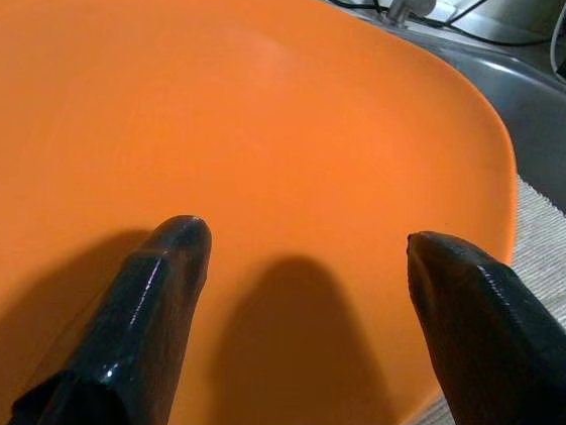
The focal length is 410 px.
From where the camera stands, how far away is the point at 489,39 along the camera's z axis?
61.4cm

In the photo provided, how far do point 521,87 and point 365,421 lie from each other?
2.142ft

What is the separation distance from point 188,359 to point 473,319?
5.7cm

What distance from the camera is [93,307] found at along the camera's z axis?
0.06 metres

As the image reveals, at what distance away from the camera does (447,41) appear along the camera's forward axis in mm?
545

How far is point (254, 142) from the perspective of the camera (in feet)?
0.47

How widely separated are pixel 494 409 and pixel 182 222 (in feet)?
0.22

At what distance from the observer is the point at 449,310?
3.12 inches

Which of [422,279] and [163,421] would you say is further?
[422,279]

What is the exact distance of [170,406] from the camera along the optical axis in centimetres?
7.1

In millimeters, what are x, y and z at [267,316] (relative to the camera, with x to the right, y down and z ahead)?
(-4, 26, 100)

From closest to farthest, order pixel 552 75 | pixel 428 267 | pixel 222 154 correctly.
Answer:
pixel 428 267, pixel 222 154, pixel 552 75

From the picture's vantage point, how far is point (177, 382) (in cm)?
7.5

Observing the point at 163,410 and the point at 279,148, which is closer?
the point at 163,410

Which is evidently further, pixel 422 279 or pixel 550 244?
pixel 550 244

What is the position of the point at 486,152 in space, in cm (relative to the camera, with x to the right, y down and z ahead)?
(8.0, -2.3, 16.2)

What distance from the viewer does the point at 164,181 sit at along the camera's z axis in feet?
0.40

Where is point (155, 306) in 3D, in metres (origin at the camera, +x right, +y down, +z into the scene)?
(-0.020, 0.015, 0.065)

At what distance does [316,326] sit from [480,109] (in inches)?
5.16

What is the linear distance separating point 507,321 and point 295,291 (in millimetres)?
53

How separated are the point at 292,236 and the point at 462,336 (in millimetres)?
56

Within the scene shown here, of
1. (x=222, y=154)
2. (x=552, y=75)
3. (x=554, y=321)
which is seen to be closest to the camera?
(x=554, y=321)

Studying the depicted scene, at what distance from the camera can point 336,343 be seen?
0.10 meters
